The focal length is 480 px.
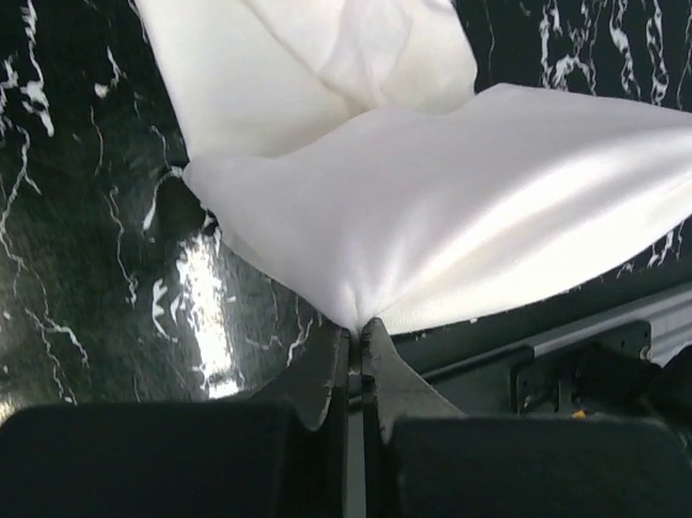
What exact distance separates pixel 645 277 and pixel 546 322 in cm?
15.6

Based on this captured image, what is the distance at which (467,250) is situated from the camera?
0.157 meters

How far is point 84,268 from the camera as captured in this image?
0.276 m

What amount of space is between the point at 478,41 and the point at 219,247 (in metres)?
0.256

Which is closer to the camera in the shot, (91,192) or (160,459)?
(160,459)

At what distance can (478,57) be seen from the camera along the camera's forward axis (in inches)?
14.86

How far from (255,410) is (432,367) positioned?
1.246ft

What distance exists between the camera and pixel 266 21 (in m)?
0.291

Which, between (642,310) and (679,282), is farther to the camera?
(679,282)

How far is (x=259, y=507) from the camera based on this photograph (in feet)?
0.106

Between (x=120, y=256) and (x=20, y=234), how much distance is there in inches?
1.95

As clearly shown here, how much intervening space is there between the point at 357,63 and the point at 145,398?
251 mm

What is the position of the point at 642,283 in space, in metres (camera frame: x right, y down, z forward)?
(0.325, 0.027, 0.511)

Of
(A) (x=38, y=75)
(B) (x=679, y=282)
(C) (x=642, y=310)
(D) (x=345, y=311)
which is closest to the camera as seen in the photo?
(D) (x=345, y=311)

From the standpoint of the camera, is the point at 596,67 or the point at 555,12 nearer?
the point at 555,12

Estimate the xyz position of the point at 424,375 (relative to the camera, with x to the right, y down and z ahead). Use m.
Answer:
(0.065, 0.097, 0.395)

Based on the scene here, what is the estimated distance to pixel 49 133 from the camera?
0.262 meters

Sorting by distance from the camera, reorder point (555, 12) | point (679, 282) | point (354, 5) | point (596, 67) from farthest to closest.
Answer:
point (679, 282) > point (596, 67) > point (555, 12) > point (354, 5)

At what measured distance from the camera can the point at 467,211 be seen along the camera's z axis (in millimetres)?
157

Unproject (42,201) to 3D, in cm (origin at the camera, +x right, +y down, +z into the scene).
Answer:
(-16.4, -3.1, 26.4)

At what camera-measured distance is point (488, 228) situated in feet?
0.523

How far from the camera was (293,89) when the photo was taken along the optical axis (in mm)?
307

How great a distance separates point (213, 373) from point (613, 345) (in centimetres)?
39.3
